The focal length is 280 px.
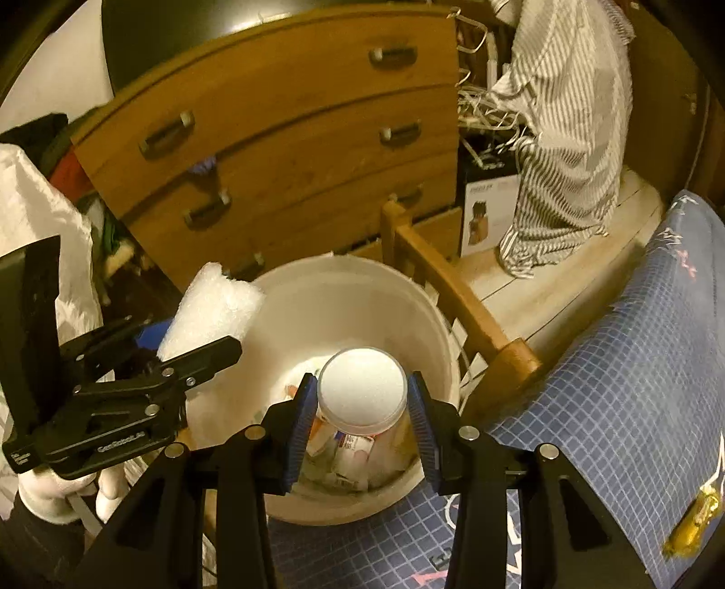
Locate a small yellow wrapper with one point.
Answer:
(692, 520)

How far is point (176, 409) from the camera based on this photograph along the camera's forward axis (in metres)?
0.099

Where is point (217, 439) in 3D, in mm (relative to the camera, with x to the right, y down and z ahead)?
(-133, 120, 216)

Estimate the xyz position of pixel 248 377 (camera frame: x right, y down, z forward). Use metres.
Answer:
(-0.128, 0.075, 0.293)

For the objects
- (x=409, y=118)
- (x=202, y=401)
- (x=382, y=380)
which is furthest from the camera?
(x=409, y=118)

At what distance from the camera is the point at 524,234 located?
0.818 metres

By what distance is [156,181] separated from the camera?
34.1 centimetres

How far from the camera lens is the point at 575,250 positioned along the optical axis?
32.51 inches

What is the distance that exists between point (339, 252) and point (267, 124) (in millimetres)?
361

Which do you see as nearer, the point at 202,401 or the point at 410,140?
the point at 202,401

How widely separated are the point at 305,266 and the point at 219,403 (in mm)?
165

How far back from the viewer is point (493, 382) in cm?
20.4

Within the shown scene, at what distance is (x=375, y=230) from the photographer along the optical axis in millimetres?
674

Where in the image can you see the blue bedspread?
[634,408]

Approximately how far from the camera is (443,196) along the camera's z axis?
2.220 ft

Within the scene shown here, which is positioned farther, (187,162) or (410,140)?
(410,140)

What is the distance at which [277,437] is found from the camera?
0.076 metres

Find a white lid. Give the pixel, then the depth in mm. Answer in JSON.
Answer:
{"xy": [361, 390], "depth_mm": 111}

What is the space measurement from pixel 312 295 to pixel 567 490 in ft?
0.910

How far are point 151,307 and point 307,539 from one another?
645mm

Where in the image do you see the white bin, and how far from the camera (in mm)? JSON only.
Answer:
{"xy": [363, 294], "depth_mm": 287}
